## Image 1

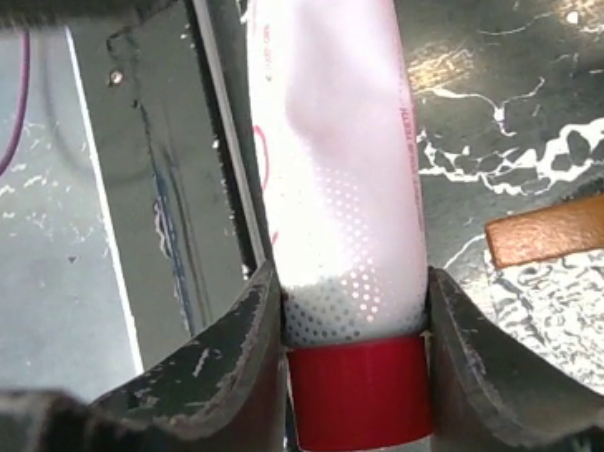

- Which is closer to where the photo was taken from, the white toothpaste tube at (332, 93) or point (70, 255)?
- The white toothpaste tube at (332, 93).
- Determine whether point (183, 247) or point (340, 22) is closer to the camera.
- Point (340, 22).
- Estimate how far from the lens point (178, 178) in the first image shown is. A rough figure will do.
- 46 cm.
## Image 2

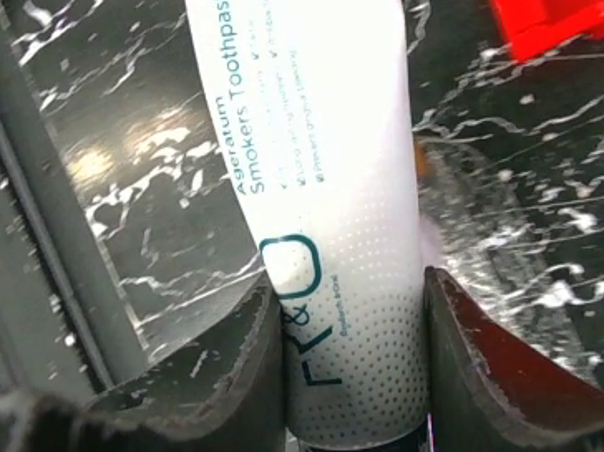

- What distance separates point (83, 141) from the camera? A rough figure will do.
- 44 cm.
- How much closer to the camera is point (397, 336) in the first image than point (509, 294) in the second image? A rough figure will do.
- 27 cm.
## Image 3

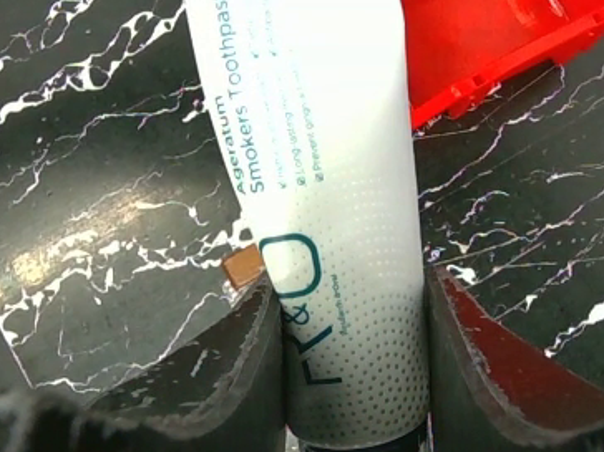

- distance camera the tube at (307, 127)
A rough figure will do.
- 11 cm.
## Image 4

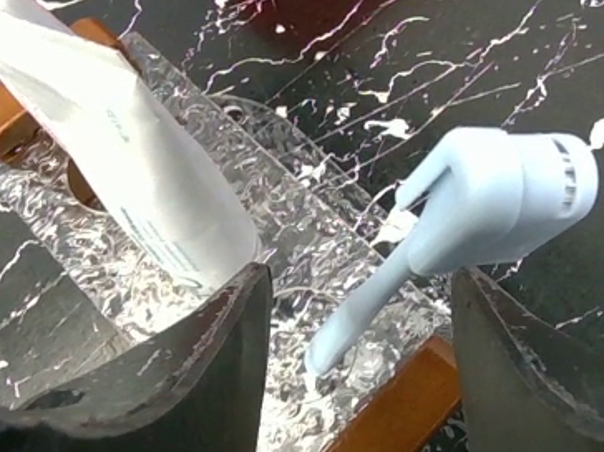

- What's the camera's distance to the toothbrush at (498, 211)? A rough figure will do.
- 8 cm.
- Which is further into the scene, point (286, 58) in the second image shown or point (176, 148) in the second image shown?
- Point (176, 148) in the second image shown.
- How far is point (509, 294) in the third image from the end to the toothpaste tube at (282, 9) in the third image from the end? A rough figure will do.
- 32 cm.
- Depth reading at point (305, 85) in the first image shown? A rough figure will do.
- 13 cm.
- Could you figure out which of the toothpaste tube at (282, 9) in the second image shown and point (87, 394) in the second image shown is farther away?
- Point (87, 394) in the second image shown.
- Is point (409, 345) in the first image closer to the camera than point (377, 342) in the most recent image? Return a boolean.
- True
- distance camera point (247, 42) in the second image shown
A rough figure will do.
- 11 cm.
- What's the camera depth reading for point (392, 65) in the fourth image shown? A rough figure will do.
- 31 cm.
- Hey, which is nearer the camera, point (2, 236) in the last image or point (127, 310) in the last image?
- Point (127, 310) in the last image.
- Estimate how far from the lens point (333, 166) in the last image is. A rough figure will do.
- 30 cm.
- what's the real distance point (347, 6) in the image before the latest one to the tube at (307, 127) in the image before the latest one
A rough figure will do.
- 2 cm.
